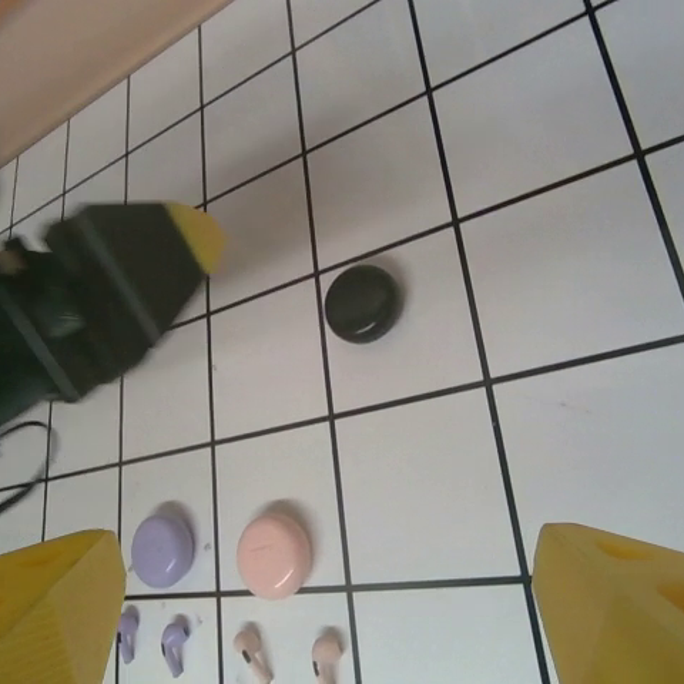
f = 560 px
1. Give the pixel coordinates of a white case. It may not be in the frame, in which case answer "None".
None
2. Where in the image do you see a black case, and how far from the camera (in mm)? It may not be in the frame, in which case answer "None".
column 362, row 302, 339 millimetres
